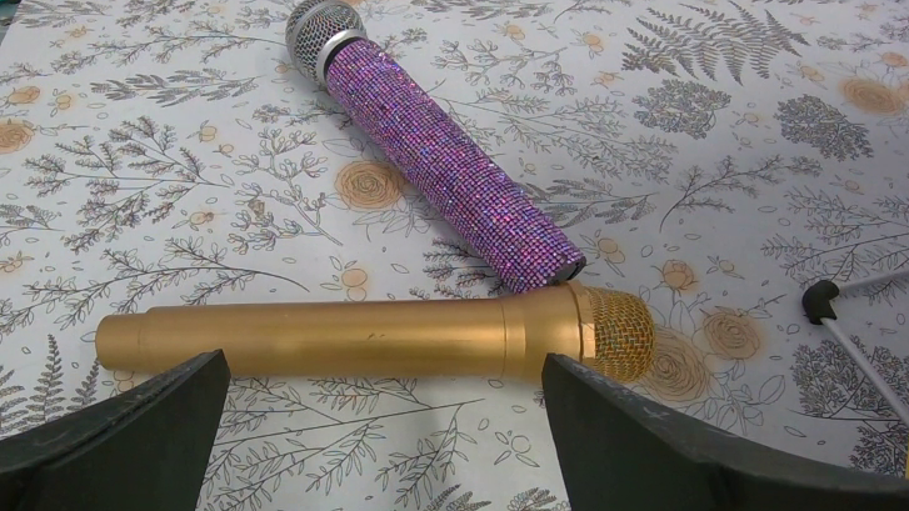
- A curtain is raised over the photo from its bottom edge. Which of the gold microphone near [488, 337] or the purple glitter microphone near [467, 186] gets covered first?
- The gold microphone.
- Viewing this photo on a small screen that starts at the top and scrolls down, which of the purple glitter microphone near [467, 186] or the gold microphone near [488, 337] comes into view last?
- The gold microphone.
